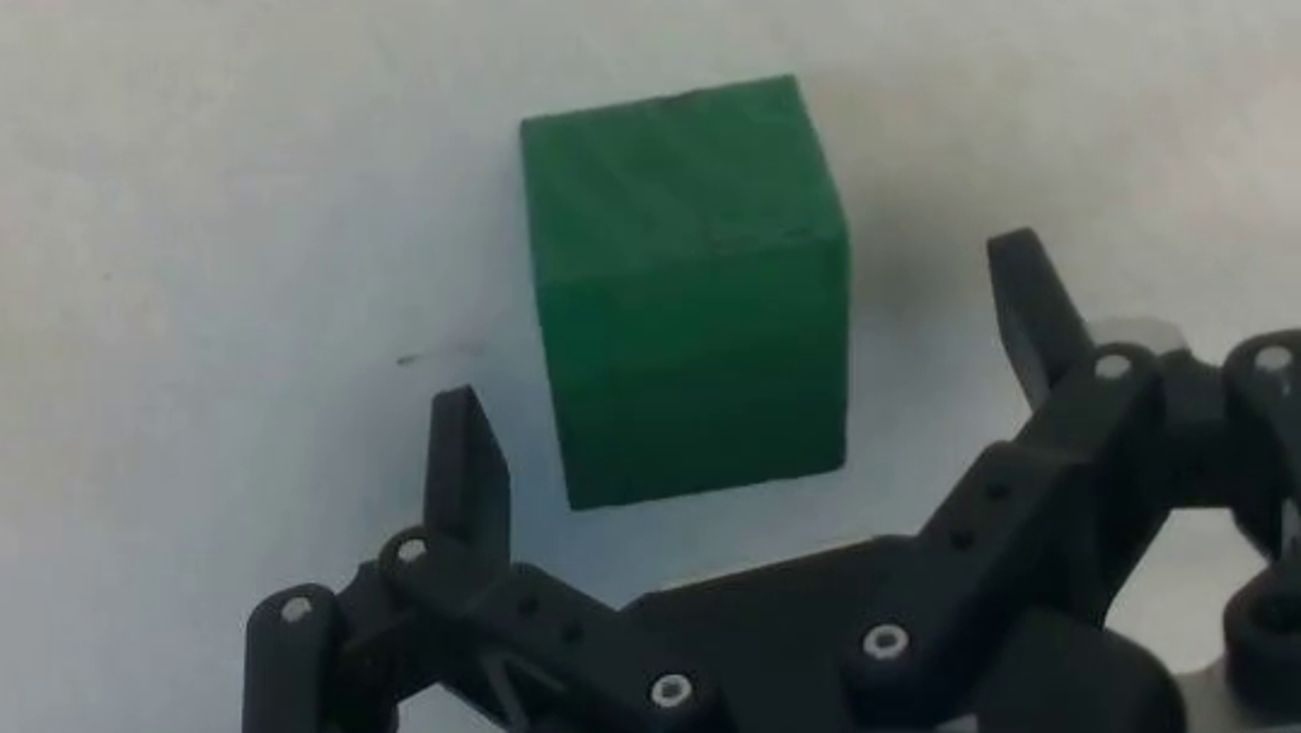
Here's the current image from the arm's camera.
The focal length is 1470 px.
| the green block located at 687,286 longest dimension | 67 mm. |
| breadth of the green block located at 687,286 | 47 mm. |
